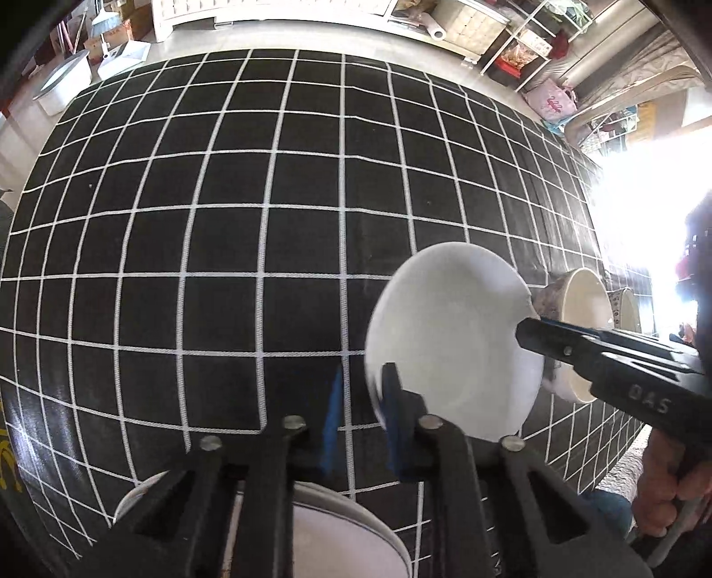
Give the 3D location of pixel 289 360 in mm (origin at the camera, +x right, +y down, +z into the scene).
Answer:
(-44, 40, 165)

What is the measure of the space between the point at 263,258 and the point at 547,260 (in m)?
0.28

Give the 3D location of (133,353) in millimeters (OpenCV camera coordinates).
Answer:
(-152, 38, 135)

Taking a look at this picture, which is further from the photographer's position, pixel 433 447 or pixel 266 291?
pixel 266 291

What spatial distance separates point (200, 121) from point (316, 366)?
0.748 feet

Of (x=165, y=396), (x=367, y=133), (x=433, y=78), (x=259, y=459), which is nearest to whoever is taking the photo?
(x=259, y=459)

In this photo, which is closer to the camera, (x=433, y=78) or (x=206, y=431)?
(x=206, y=431)

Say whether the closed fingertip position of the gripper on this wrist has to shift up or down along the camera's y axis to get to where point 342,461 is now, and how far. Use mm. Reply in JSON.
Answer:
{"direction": "down", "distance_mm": 77}

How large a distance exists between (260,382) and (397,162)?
0.666ft

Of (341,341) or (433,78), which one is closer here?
(341,341)

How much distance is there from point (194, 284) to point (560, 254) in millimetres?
369

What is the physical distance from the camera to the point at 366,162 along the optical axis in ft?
0.67

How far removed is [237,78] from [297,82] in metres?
0.06

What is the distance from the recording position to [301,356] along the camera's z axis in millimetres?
168

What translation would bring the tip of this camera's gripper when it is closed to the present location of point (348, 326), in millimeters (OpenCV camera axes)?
(-7, -15, 49)

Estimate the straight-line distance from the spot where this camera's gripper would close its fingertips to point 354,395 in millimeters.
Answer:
52

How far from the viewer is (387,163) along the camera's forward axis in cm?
21.1

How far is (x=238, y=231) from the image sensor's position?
16.9 centimetres

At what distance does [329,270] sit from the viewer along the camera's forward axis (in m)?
0.18

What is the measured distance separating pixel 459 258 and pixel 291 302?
10.7cm

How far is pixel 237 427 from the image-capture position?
0.485ft

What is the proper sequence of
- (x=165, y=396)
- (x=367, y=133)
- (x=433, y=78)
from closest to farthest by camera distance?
(x=165, y=396) → (x=367, y=133) → (x=433, y=78)

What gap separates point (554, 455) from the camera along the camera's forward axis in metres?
0.21

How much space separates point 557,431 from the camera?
8.65 inches

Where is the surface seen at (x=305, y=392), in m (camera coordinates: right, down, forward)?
(-0.034, 0.061, 0.164)

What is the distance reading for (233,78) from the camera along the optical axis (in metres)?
0.19

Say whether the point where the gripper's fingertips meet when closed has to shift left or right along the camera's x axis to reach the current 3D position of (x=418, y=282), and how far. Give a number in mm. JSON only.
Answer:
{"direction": "right", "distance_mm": 34}
